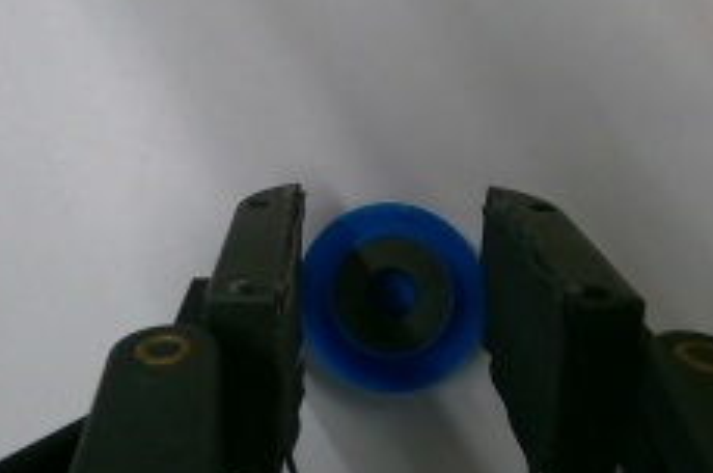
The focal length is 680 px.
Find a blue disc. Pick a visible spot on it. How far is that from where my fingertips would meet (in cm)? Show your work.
Where the fingertips would meet: pixel (379, 229), depth ≈ 11.2 cm
Blue disc: pixel (393, 275), depth ≈ 8.9 cm
Ahead = object depth − fingertip depth = 8.9 − 11.2 = -2.3 cm
Right of the fingertips ≈ 0.0 cm
Down from the fingertips ≈ 0.5 cm
Distance = √(ahead² + right² + down²) = √((-2.3)² + 0.0² + 0.5²) = 2.4 cm
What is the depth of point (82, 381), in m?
0.11
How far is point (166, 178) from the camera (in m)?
0.12
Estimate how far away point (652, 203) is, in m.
0.12
